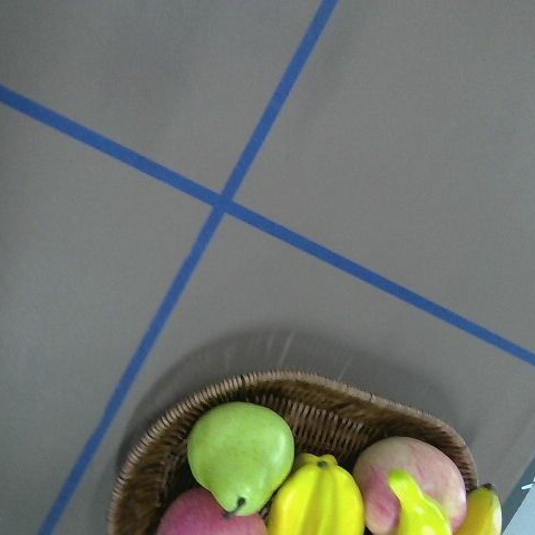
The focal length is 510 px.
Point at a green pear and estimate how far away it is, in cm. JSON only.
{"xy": [240, 443], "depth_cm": 35.3}
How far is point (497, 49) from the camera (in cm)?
38.8
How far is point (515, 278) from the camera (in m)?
0.44
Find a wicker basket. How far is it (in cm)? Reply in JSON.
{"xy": [337, 418], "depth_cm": 42.4}
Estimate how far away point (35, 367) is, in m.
0.37
